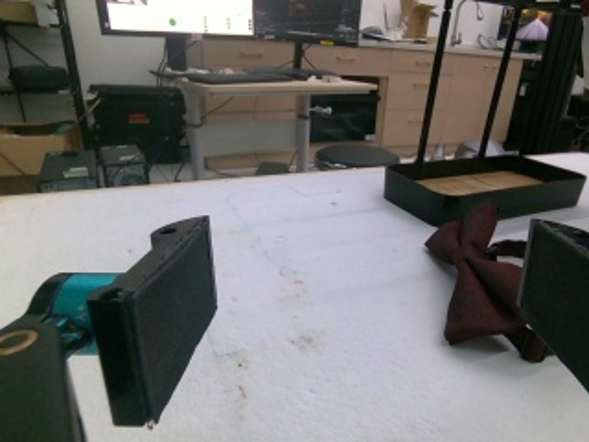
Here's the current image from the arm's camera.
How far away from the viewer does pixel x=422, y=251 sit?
29.1 centimeters
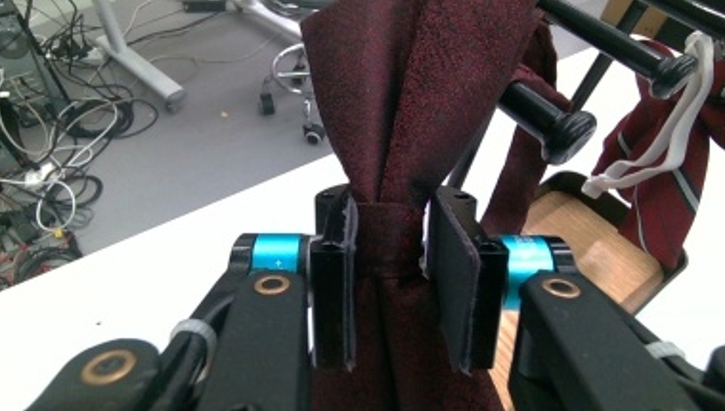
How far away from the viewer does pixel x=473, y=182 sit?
34.4 centimeters
